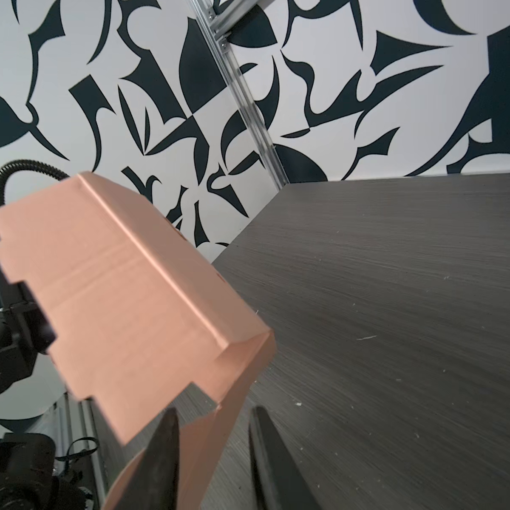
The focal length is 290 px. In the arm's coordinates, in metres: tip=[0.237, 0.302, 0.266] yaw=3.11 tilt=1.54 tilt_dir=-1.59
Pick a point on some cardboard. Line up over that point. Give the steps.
Cardboard: pixel (153, 324)
Spot straight below the gripper: (212, 420)
Offset right in the picture: about -0.005 m
Offset up in the picture: about 0.017 m
Picture right, in the arm's axes = (cos(yaw), sin(yaw)) = (cos(3.11), sin(3.11)) = (-1.000, 0.032)
Picture up, in the arm's axes = (-sin(yaw), cos(yaw)) = (-0.032, -1.000)
Move = offset right * picture right + offset up * picture up = -0.005 * (-1.000, 0.032) + 0.017 * (-0.032, -1.000) = (0.004, -0.017) m
Target = tip + move = (0.237, 0.302) + (0.004, -0.017) = (0.241, 0.285) m
Distance to move = sqrt(0.004^2 + (-0.017)^2) = 0.017 m
Lined up before the move (within 0.02 m)? 0.017 < 0.02, so yes
